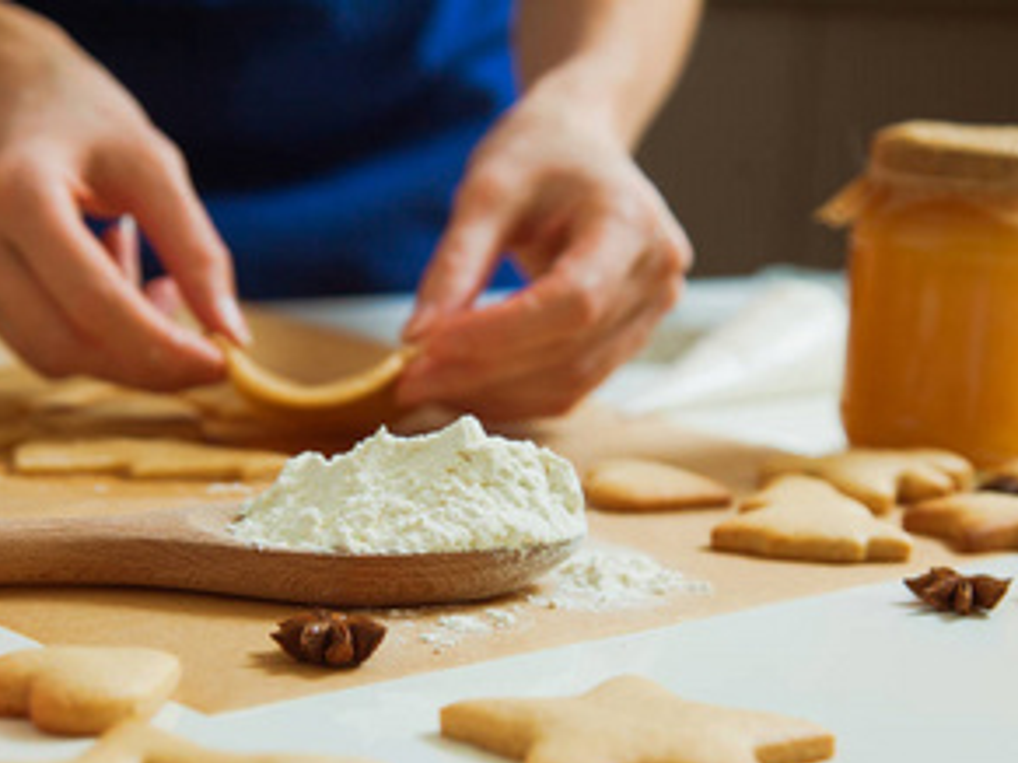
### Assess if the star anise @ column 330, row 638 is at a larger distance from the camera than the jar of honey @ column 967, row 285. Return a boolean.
False

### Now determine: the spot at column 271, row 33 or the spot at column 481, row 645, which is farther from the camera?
The spot at column 271, row 33

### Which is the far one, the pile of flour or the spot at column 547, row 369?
The spot at column 547, row 369

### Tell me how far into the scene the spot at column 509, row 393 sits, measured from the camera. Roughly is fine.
80 centimeters

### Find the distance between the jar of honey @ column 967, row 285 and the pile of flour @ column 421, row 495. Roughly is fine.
24 centimeters

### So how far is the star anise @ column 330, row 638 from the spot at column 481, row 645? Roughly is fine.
4 centimeters

